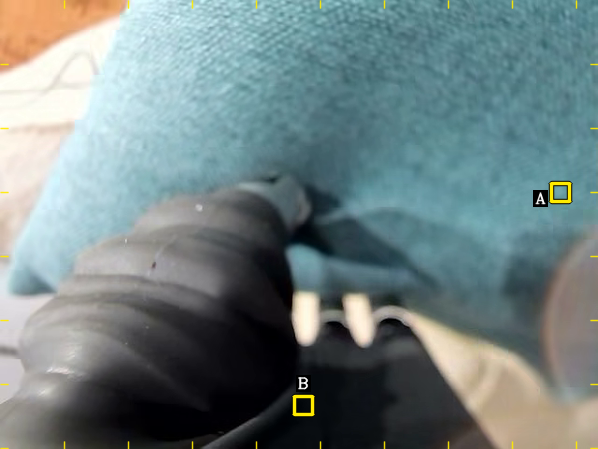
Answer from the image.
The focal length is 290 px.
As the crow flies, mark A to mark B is 8.5 centimeters.
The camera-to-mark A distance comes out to 7.8 centimeters.
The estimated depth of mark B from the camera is 6.2 centimeters.
